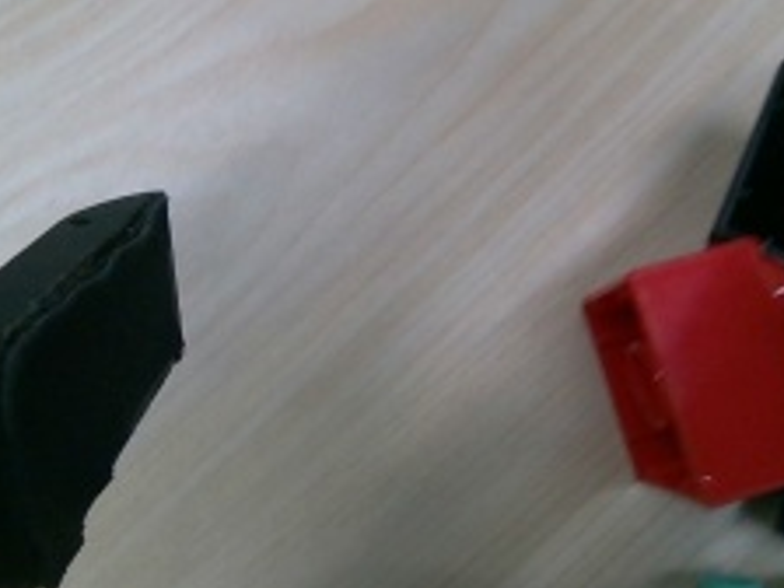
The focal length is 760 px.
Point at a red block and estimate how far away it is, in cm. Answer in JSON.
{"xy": [712, 379], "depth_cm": 9.9}
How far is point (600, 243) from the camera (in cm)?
13.6
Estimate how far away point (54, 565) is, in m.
0.067
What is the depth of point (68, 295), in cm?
7.2
